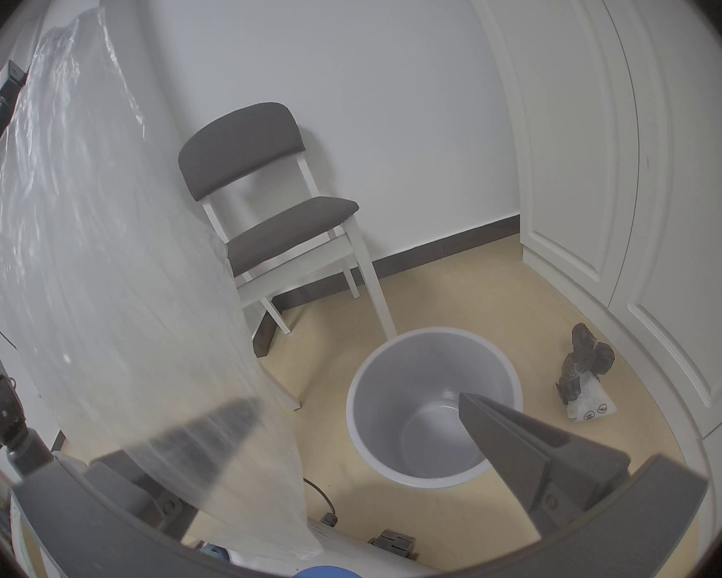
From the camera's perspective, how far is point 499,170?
72.9 cm

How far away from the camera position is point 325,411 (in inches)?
20.85

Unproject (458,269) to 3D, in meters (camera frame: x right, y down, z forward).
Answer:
(0.393, -0.077, 0.827)

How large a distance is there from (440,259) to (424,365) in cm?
66.6

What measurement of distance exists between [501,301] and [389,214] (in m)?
0.51

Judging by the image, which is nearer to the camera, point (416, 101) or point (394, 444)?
point (394, 444)

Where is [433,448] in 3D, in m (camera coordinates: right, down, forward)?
(0.152, 0.328, 0.374)

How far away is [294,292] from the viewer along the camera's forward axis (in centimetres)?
97.8

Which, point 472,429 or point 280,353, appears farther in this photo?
point 280,353

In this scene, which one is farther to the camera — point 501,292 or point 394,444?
point 501,292

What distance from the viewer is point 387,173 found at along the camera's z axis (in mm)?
736

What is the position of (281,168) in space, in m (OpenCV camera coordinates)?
(-0.287, -0.439, 0.702)

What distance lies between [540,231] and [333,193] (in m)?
0.72

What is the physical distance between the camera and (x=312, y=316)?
91.0 centimetres

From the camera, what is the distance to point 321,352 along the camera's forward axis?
2.364 feet

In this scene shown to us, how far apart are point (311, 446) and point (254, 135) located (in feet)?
2.87

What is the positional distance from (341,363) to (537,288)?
691 millimetres

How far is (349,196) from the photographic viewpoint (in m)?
0.78

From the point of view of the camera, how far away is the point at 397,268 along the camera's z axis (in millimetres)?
948

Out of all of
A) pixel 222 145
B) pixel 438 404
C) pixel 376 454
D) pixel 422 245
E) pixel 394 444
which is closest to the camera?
pixel 376 454

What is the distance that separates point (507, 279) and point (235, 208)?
1066 millimetres

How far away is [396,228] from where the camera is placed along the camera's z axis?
856mm

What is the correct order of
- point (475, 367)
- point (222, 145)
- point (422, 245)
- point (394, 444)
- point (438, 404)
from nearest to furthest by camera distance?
point (475, 367)
point (394, 444)
point (438, 404)
point (222, 145)
point (422, 245)
